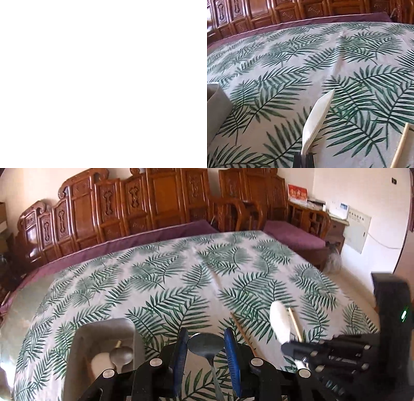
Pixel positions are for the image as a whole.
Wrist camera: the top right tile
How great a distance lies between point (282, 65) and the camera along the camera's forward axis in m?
0.38

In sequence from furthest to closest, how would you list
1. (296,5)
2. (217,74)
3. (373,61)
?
(296,5) → (217,74) → (373,61)

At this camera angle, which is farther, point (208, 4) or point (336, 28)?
point (208, 4)

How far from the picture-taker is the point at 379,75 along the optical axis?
0.28m

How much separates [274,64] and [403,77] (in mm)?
285

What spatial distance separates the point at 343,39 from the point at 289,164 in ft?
1.16

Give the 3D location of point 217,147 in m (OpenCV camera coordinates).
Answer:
(-0.147, 0.093, 0.215)

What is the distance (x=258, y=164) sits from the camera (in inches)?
7.05

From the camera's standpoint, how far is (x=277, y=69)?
0.37 metres

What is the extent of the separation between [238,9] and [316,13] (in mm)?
733

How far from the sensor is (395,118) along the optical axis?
0.20 metres

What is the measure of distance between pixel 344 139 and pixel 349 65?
0.566 ft

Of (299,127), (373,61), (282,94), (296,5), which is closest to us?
(299,127)

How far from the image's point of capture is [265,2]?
48.90 inches

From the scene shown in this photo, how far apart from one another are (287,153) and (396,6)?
0.99m

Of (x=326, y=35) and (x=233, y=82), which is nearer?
(x=233, y=82)

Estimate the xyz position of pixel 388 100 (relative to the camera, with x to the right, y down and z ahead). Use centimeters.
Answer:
(11.6, 2.1, 22.5)

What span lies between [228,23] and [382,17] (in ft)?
4.40

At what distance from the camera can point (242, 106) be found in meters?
0.28

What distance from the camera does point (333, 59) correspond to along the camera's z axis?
35.2 centimetres

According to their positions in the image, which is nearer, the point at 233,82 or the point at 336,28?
the point at 233,82

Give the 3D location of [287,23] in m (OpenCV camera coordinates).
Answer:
(-0.161, -0.450, 1.164)

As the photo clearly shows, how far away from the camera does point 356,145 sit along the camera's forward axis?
178mm
